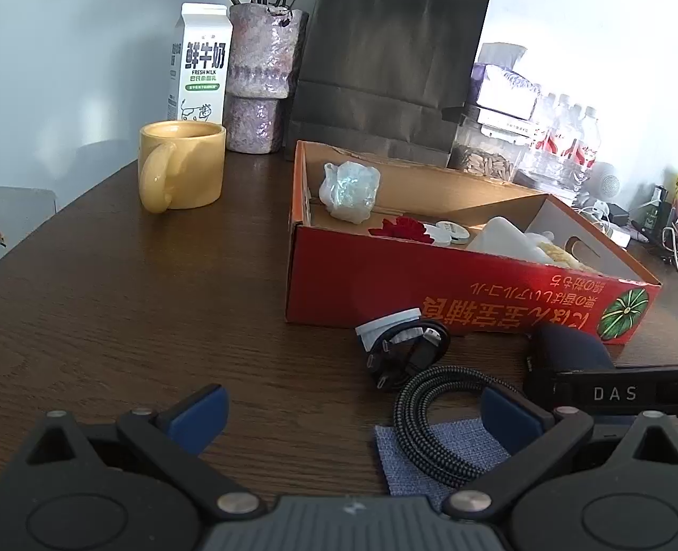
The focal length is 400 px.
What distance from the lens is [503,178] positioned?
0.599 meters

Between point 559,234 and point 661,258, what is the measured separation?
0.441 metres

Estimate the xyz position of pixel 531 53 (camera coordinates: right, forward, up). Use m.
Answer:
(0.351, 0.590, 0.416)

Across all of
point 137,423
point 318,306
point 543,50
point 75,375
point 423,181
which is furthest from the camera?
point 543,50

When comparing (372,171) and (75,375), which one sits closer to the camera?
(75,375)

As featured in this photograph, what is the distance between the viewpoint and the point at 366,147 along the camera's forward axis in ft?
1.946

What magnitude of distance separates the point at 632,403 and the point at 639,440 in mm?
111

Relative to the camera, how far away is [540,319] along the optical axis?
0.907ft

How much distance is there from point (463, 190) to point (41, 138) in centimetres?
88.0

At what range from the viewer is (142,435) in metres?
0.078

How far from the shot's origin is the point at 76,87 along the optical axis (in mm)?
625

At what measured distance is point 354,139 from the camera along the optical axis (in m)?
0.589

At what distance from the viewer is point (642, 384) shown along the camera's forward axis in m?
0.142

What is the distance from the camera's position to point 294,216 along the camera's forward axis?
23.3 centimetres

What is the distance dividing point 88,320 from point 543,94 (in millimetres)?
754

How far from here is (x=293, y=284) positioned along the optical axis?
24.1 cm

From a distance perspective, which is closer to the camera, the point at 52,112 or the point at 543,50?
the point at 543,50

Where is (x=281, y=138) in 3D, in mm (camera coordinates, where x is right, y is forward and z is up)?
(-96, 623, 226)

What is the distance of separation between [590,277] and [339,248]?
0.192 metres

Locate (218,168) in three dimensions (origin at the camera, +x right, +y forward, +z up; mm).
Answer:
(-128, 398, 114)

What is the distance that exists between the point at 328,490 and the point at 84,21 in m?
0.890

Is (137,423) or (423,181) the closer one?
(137,423)

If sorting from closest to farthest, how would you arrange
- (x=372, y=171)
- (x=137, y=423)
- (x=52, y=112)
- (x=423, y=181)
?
(x=137, y=423) → (x=372, y=171) → (x=423, y=181) → (x=52, y=112)
